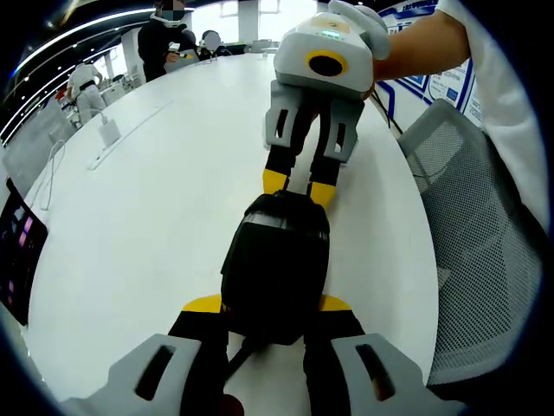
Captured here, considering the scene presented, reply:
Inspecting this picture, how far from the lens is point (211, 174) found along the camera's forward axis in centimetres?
21.4

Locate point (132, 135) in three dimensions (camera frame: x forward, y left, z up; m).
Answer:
(0.291, 0.311, 0.166)

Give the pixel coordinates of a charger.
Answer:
(108,132)

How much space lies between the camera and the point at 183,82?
546mm

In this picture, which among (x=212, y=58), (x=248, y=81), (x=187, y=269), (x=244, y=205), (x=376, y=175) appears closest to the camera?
(x=187, y=269)

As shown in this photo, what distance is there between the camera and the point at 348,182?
216 millimetres

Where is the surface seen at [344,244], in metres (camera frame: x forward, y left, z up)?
(0.165, -0.070, -0.033)

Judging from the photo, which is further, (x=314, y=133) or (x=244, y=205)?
(x=314, y=133)

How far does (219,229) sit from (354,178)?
0.176 metres

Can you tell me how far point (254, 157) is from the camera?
23.6cm

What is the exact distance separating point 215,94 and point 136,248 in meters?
0.435

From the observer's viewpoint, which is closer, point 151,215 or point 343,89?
point 343,89

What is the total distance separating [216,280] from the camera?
141 millimetres

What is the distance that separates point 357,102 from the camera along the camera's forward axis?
0.438 feet

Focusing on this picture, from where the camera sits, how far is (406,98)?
1.727m

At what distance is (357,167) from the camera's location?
9.27 inches

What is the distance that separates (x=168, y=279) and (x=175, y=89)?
660mm

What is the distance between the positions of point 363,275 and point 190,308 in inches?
5.64

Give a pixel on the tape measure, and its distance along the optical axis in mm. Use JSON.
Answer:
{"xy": [278, 264], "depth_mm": 68}
